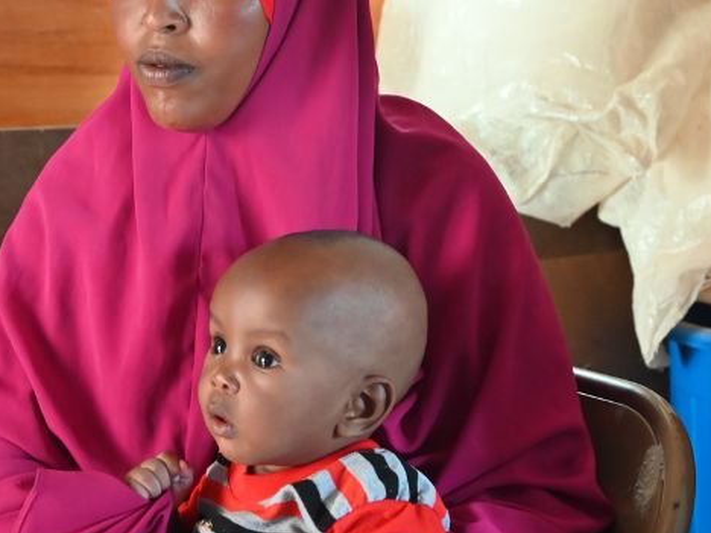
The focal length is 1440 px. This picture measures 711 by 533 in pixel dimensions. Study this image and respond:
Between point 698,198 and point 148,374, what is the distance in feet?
3.44

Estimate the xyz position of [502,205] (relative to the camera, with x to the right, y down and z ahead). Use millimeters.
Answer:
(141, -58, 1387)

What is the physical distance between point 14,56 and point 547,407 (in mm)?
1223

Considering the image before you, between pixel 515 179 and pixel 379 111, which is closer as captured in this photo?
pixel 379 111

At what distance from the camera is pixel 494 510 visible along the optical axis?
1.23 metres

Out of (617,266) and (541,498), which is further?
(617,266)

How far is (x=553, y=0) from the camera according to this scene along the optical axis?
219 cm

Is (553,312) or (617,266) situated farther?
(617,266)

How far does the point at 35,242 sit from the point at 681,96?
110cm

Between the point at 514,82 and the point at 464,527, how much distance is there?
110 cm

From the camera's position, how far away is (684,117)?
2167 millimetres

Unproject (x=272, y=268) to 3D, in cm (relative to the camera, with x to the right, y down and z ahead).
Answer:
(-7, 0, 117)

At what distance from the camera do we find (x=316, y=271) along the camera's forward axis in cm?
115

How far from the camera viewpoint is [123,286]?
4.54ft

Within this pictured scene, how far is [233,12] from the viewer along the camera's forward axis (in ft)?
4.26

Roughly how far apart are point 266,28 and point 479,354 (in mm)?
360

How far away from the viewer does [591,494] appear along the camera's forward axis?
129 cm

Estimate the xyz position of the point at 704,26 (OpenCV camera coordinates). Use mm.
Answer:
(534, -368, 2214)

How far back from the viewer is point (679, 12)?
2230mm

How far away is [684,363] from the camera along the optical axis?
2137 mm

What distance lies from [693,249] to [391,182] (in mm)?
815
